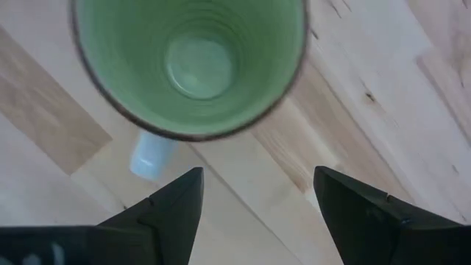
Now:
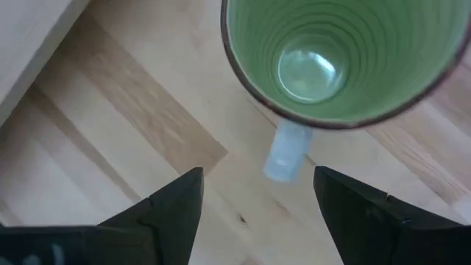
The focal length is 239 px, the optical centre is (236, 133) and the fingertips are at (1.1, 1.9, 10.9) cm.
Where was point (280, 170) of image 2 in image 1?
[145, 168]
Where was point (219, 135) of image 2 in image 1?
[103, 120]
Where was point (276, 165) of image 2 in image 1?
[140, 163]
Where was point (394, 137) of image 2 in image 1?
[268, 134]
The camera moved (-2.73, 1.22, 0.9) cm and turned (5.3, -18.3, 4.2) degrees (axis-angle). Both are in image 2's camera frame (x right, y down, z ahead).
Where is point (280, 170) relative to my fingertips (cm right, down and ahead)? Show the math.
Match in image 1: (145, 168)
Lens distortion: small
With the camera's turn undone = (145, 168) rotated by (-5.3, 18.3, -4.2) degrees = (228, 192)
Shift in x = 228 - 280 = -52 px
Pixels from centre = 228 - 236 = -8 px
Depth = (focal length · move right - pixels from centre · move ahead) / shift = (239 · (-2.73) - (-8) · 0.9) / (-52) = (-652.47 - (-7.2)) / (-52) = -645.27 / (-52) = 12.4 cm
Right of the camera = (x - centre x) · depth / focal length = (280 - 236) · 12.4 / 239 = 2.3 cm
Down from the camera = (y - centre y) · depth / focal length = (170 - 133) · 12.4 / 239 = 1.9 cm
Offset = (right, down, depth) - fingertips = (2.3, 1.9, 12.4) - (1.1, 1.9, 10.9) = (1.2, 0.0, 1.5) cm
If I closed now, would that point be between the fingertips? maybe
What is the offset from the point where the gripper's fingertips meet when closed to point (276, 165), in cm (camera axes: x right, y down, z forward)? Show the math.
Match in image 1: (140, 163)
Lens distortion: small
With the camera's turn undone = (140, 163) rotated by (-5.3, 18.3, -4.2) degrees = (223, 187)
Shift in x = 223 - 276 = -53 px
Pixels from centre = 223 - 236 = -13 px
Depth = (focal length · move right - pixels from centre · move ahead) / shift = (239 · (-2.73) - (-13) · 0.9) / (-53) = (-652.47 - (-11.7)) / (-53) = -640.77 / (-53) = 12.1 cm
Right of the camera = (x - centre x) · depth / focal length = (276 - 236) · 12.1 / 239 = 2.0 cm
Down from the camera = (y - centre y) · depth / focal length = (165 - 133) · 12.1 / 239 = 1.6 cm
Offset = (right, down, depth) - fingertips = (2.0, 1.6, 12.1) - (1.1, 1.9, 10.9) = (0.9, -0.3, 1.2) cm
If I closed now, would that point be between the fingertips? maybe
